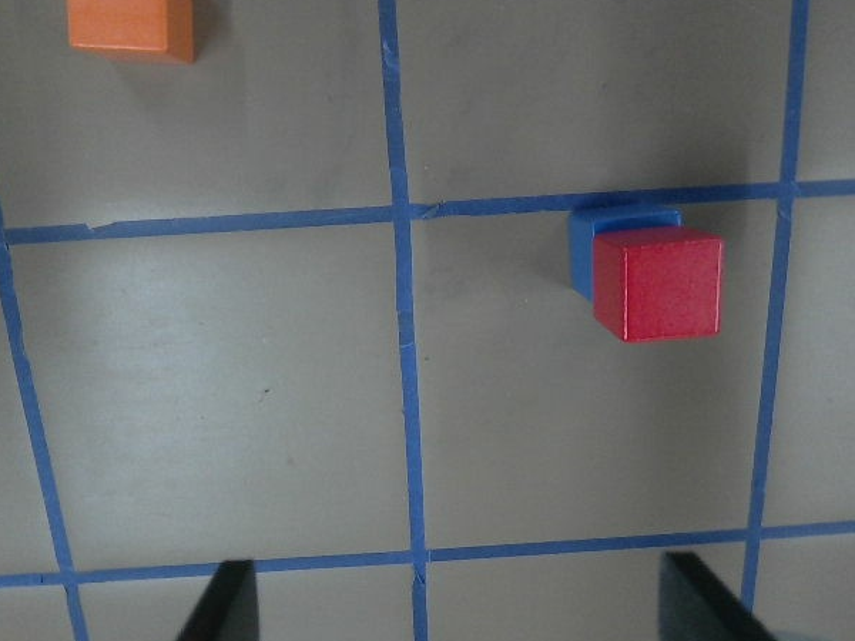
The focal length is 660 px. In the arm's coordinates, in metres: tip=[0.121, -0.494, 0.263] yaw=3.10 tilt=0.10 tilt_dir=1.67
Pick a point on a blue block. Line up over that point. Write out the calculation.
Blue block: at (590, 221)
Where the gripper would land: (418, 342)
Offset right in the picture ≈ 0.095 m
Offset up in the picture ≈ 0.077 m
Picture right, in the arm's axes = (cos(yaw), sin(yaw)) = (cos(3.10), sin(3.10)) = (-0.999, 0.042)
Picture up, in the arm's axes = (-sin(yaw), cos(yaw)) = (-0.042, -0.999)
Move = offset right × picture right + offset up × picture up = 0.095 × (-0.999, 0.042) + 0.077 × (-0.042, -0.999) = (-0.098, -0.073) m
Goal = tip + move = (0.121, -0.494) + (-0.098, -0.073) = (0.023, -0.567) m
Distance to move = √((-0.098)² + (-0.073)²) = 0.122 m
Lined up before moving (within 0.02 m)? 0.122 ≥ 0.02, so no
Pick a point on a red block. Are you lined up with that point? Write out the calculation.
Red block: at (656, 274)
Where the gripper would land: (418, 342)
Offset right in the picture ≈ 0.114 m
Offset up in the picture ≈ 0.053 m
Picture right, in the arm's axes = (cos(yaw), sin(yaw)) = (cos(3.10), sin(3.10)) = (-0.999, 0.042)
Picture up, in the arm's axes = (-sin(yaw), cos(yaw)) = (-0.042, -0.999)
Move = offset right × picture right + offset up × picture up = 0.114 × (-0.999, 0.042) + 0.053 × (-0.042, -0.999) = (-0.116, -0.048) m
Goal = tip + move = (0.121, -0.494) + (-0.116, -0.048) = (0.005, -0.542) m
Distance to move = √((-0.116)² + (-0.048)²) = 0.126 m
Lined up (within 0.02 m)? 0.126 ≥ 0.02, so no
